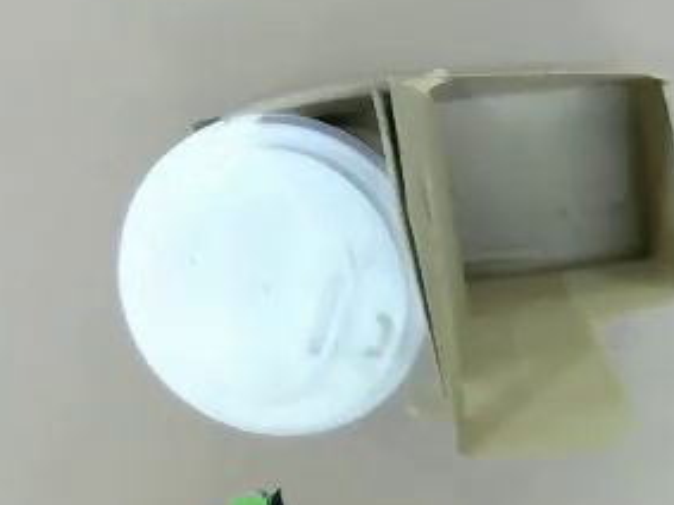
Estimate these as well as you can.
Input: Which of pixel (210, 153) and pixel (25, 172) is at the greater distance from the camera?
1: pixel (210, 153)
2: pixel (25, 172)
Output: 2: pixel (25, 172)
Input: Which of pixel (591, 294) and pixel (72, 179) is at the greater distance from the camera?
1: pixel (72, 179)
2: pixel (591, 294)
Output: 1: pixel (72, 179)
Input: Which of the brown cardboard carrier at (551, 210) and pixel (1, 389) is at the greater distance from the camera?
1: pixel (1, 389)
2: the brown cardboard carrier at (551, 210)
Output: 1: pixel (1, 389)
